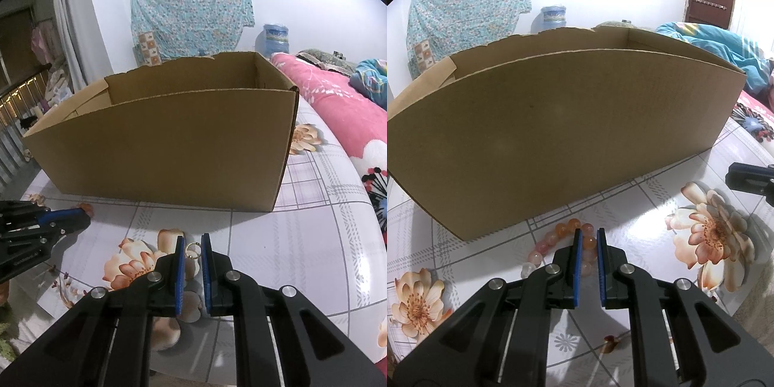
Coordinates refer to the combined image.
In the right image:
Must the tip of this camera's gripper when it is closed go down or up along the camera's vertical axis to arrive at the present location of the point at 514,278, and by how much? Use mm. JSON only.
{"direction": "down", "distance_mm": 29}

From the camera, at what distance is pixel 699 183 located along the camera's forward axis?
0.158 metres

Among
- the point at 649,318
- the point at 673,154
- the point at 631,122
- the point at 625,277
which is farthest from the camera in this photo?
the point at 673,154

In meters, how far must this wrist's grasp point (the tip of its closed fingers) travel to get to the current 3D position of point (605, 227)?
0.014

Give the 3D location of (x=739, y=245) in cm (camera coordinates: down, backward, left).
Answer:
(5.1, -11.6, -14.8)

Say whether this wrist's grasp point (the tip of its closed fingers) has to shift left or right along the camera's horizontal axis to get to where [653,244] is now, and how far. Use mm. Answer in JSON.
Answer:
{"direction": "right", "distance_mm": 49}

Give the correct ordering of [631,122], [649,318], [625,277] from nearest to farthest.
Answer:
1. [649,318]
2. [625,277]
3. [631,122]

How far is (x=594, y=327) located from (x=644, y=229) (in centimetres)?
8.2

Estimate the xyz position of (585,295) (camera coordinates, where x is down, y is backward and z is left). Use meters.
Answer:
(0.068, -0.108, -0.003)

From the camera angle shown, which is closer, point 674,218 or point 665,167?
point 674,218

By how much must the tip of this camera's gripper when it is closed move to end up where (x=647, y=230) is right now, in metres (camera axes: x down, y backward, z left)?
(-0.003, -0.002, -0.045)

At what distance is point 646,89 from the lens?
8.0cm

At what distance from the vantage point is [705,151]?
187 millimetres

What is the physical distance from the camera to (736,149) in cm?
18.1

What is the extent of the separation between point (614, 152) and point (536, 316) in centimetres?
10.1

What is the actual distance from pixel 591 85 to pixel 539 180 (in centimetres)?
6.2

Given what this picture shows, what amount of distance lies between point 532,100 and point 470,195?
64 mm

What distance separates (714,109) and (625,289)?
16.5 cm

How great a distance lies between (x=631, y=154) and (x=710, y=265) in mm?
111

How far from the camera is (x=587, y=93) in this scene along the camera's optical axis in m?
0.072

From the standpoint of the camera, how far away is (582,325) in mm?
96

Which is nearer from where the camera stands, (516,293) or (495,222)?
(516,293)

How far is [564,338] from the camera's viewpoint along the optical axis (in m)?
0.090

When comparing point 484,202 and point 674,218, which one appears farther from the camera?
point 674,218

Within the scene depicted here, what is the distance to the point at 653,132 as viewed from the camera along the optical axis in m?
0.115

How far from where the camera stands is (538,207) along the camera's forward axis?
0.433 ft

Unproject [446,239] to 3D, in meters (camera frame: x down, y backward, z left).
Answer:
(0.041, -0.127, 0.120)
